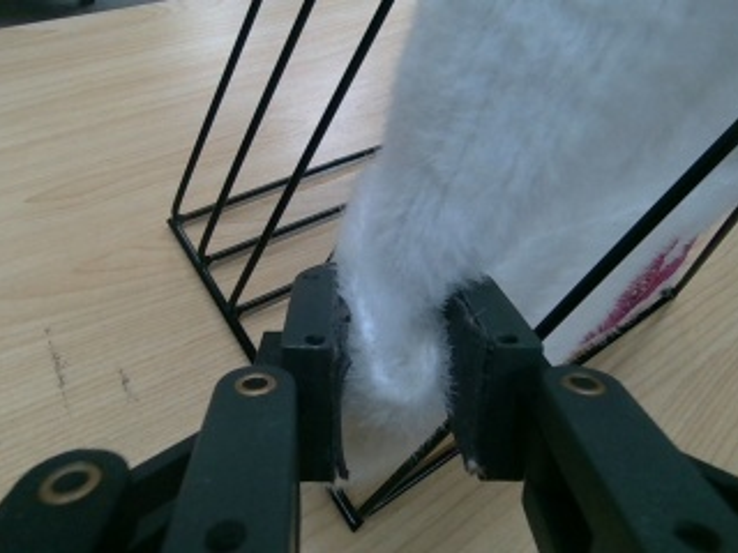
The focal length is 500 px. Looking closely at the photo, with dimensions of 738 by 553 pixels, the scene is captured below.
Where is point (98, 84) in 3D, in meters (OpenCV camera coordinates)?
(-0.170, -0.121, 0.301)

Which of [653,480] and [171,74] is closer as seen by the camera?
[653,480]

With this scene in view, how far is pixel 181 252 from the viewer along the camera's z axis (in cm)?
23.1

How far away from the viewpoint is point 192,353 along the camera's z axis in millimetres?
200

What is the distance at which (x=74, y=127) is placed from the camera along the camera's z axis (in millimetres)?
273

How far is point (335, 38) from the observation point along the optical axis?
37.3 cm

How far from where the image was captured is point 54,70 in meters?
0.304

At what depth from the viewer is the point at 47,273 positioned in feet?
0.698

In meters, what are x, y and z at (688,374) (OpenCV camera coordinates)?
(0.138, 0.043, 0.225)

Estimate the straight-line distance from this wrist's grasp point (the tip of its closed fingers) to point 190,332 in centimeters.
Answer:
12.1

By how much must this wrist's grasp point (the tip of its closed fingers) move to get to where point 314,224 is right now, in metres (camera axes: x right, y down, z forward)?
(-0.030, -0.034, 0.138)

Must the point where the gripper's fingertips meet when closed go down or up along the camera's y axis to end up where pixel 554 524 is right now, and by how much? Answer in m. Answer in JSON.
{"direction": "down", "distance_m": 0.025}

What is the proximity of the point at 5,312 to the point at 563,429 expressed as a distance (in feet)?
0.726

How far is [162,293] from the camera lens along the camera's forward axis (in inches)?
8.47

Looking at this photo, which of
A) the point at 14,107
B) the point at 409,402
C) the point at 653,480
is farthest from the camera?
the point at 14,107

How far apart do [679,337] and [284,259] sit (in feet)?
0.610

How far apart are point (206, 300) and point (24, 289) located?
0.078 meters

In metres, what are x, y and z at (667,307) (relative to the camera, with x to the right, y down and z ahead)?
(0.143, 0.015, 0.248)

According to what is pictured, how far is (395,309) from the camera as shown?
0.309 feet

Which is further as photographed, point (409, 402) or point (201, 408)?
point (201, 408)

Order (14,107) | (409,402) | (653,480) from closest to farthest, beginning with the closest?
1. (653,480)
2. (409,402)
3. (14,107)

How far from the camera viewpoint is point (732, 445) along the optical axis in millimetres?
207

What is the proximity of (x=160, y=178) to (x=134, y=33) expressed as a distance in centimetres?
15.8

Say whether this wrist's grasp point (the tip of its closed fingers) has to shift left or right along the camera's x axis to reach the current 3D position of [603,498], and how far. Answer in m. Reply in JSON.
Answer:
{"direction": "right", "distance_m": 0.021}

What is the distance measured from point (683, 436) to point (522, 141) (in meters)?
0.174

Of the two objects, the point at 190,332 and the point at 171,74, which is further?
the point at 171,74

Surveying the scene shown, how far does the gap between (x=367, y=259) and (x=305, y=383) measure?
0.095 feet
